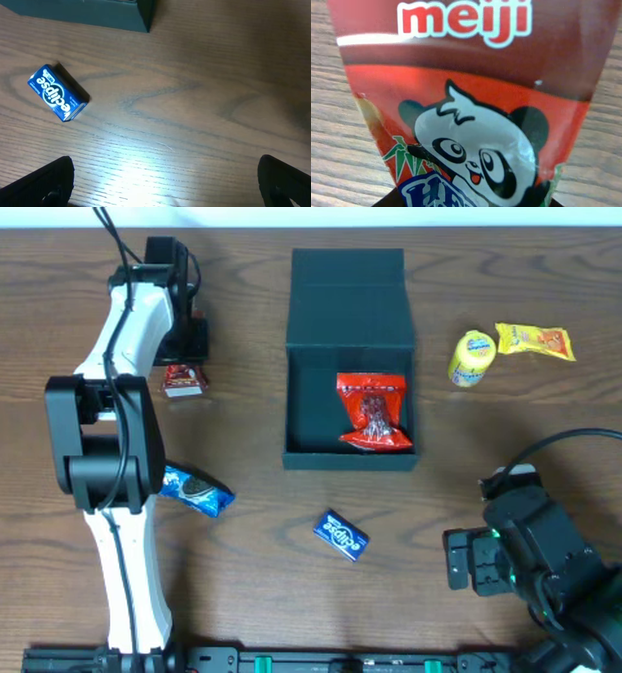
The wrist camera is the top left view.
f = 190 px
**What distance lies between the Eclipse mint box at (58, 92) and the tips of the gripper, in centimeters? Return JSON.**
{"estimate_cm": 21.5}

